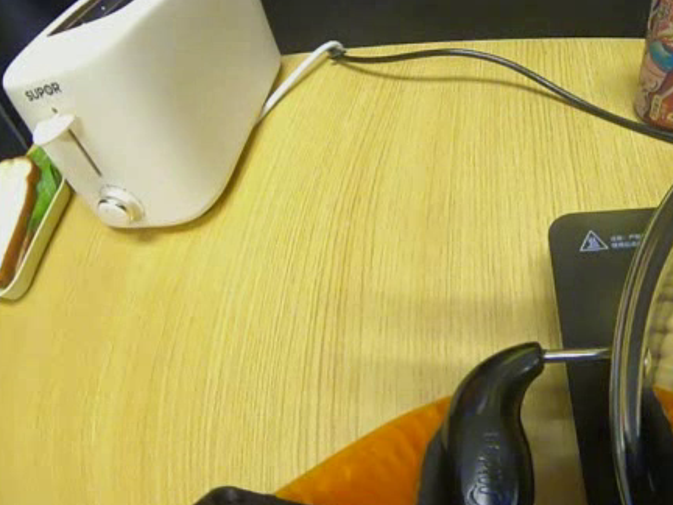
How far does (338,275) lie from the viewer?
0.295 m

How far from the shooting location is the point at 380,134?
35.8cm

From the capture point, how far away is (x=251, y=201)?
353 mm

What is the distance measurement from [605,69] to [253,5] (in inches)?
12.00

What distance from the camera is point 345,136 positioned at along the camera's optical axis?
1.208 ft

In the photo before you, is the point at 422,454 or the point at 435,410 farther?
the point at 435,410

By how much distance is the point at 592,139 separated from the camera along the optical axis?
297mm

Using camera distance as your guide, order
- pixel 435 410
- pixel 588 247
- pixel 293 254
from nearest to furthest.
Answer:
pixel 435 410
pixel 588 247
pixel 293 254

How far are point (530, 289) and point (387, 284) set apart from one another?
0.080m

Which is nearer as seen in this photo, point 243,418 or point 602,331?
point 602,331

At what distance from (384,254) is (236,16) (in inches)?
9.11

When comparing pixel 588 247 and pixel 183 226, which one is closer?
pixel 588 247

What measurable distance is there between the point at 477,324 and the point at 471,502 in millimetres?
157

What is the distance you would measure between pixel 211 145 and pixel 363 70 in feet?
0.564

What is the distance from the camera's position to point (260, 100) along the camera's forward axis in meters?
0.396

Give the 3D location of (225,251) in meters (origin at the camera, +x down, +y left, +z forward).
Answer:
(0.001, 0.076, 0.332)

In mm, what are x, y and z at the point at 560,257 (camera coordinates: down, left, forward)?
(4, -101, 212)

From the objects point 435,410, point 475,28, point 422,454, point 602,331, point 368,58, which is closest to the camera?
point 422,454

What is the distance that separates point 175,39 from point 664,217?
0.946 feet

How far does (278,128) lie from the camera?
397mm

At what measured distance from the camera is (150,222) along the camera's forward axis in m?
0.340

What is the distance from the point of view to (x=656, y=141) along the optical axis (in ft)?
0.911

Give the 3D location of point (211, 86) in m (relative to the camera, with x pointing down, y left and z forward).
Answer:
(-0.119, 0.096, 0.324)
